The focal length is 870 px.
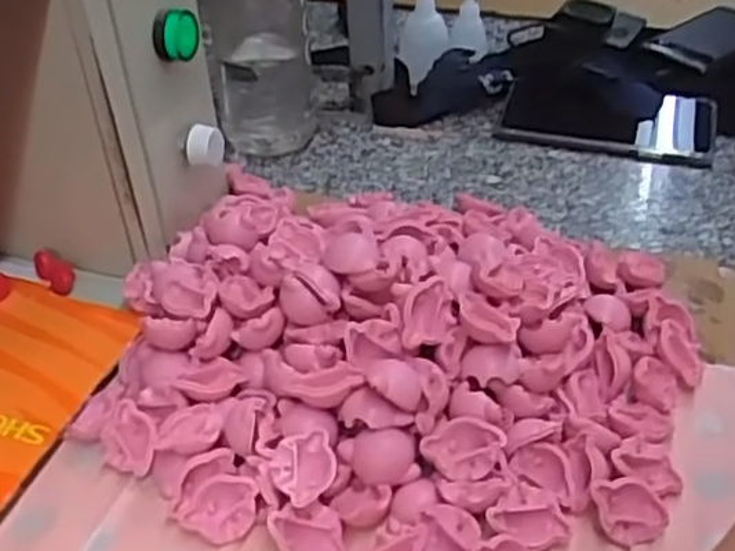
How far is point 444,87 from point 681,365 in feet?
1.062

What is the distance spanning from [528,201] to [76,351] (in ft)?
1.021

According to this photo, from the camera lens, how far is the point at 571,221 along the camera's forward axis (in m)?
0.575

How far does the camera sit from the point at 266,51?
642 millimetres

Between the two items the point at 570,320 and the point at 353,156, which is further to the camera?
the point at 353,156

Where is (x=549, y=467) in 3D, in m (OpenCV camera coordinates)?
(0.084, 0.089, 0.397)

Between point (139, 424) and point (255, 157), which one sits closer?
point (139, 424)

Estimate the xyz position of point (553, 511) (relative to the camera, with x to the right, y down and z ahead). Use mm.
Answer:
(82, 104, 380)

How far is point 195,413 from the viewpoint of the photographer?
0.414m

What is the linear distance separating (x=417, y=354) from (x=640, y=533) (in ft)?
0.414

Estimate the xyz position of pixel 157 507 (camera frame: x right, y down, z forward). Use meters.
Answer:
(-0.097, 0.107, 0.402)

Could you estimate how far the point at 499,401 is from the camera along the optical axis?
0.407 meters

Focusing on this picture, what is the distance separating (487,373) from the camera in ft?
1.329

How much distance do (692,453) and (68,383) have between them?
0.314 meters

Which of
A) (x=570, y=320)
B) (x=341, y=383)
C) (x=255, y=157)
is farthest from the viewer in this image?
(x=255, y=157)

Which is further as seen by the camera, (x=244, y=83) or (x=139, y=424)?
(x=244, y=83)

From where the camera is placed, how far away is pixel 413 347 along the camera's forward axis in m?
0.405

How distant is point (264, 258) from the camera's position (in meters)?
0.450

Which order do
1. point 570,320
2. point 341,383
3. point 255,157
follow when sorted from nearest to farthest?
point 341,383 → point 570,320 → point 255,157

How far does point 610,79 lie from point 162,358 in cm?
41.1

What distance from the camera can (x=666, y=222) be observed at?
1.874 ft

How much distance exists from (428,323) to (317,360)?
0.182ft

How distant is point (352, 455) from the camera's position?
39.6 cm
